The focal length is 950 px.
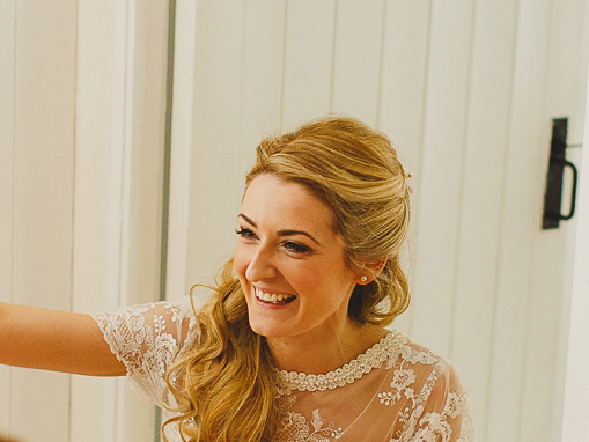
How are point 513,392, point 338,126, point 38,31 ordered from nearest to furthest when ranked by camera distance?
point 338,126, point 38,31, point 513,392

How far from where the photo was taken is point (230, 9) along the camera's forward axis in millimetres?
2162

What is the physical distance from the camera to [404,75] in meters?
2.22

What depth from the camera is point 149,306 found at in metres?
1.68

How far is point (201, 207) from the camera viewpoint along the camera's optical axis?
6.96 feet

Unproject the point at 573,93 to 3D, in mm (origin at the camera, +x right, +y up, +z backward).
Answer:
(661, 300, -2290)

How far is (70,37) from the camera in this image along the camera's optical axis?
2.02 meters

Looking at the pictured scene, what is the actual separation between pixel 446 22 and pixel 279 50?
39 cm

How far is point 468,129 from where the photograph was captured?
2258 millimetres

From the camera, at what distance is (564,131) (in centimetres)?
228

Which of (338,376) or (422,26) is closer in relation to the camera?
(338,376)

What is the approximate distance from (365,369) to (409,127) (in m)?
0.80

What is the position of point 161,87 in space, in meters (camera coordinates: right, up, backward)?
(-0.28, 0.28, -2.06)

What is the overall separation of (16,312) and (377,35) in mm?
1066

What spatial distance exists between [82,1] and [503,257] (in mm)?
1118

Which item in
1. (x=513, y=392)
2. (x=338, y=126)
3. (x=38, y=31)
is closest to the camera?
(x=338, y=126)

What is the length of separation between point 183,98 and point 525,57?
81 cm

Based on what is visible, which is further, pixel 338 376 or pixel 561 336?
pixel 561 336

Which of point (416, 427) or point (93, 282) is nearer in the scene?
point (416, 427)

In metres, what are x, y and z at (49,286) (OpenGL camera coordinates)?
(-0.52, -0.14, -2.03)

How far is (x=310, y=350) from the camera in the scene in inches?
64.0

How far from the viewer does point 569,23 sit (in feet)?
7.48

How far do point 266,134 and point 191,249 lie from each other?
0.31 meters
